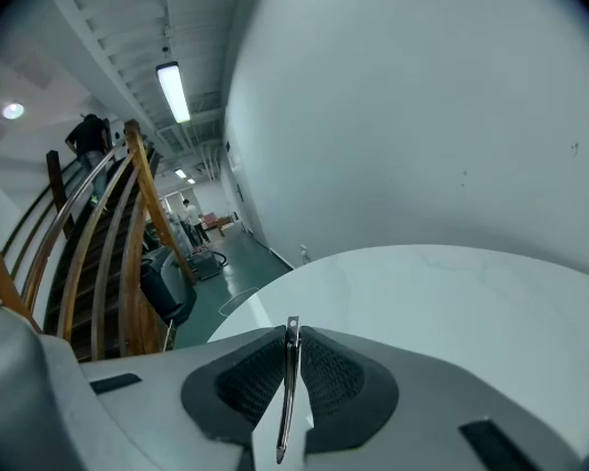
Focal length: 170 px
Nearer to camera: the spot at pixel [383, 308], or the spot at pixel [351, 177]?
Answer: The spot at pixel [383, 308]
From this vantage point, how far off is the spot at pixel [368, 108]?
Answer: Roughly 43.0 cm
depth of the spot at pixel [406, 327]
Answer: Roughly 17.5 cm
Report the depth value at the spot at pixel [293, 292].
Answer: Roughly 31.5 cm
